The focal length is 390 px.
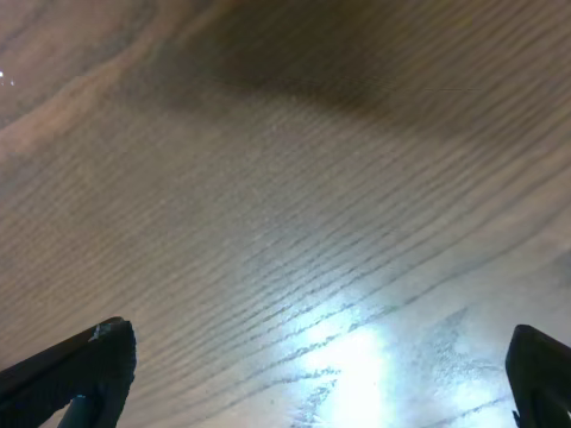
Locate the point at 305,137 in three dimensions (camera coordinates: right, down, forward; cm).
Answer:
(1.0, -3.6, 18.1)

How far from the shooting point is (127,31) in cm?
18.4

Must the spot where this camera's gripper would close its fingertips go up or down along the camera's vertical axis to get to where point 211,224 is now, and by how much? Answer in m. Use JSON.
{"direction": "up", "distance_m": 0.029}

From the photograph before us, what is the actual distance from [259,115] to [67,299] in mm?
144

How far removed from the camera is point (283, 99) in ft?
0.588

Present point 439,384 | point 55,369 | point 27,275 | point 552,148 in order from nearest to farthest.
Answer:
point 55,369
point 552,148
point 439,384
point 27,275

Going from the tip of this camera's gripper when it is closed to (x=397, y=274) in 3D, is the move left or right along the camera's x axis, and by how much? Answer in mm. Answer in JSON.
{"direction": "right", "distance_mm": 48}

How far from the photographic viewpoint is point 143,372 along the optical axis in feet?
0.717

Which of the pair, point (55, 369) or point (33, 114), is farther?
point (33, 114)

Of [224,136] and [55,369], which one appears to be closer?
[55,369]

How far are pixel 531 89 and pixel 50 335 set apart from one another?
27.5 centimetres

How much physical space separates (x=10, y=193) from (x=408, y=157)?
0.202 meters

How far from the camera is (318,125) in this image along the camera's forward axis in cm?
17.9

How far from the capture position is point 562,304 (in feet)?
0.582

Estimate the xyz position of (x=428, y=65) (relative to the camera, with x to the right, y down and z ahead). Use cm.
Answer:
(6.4, -6.6, 16.7)

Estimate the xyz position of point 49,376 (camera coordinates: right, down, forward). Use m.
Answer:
(-0.041, 0.029, 0.071)

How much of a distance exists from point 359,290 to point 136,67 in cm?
15.2

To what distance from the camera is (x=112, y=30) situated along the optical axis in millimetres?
185

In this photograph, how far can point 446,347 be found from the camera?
190 mm

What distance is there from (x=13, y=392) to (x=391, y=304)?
0.160 metres

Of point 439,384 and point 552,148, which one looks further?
point 439,384

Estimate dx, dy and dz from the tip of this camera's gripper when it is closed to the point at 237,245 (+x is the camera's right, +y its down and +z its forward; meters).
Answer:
(-0.031, -0.019, 0.102)

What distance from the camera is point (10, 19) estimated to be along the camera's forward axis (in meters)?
0.192

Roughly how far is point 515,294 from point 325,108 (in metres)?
0.129

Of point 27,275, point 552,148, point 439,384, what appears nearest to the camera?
point 552,148

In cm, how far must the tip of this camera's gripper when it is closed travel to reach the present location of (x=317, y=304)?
10.2

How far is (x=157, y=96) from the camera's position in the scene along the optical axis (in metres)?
0.188
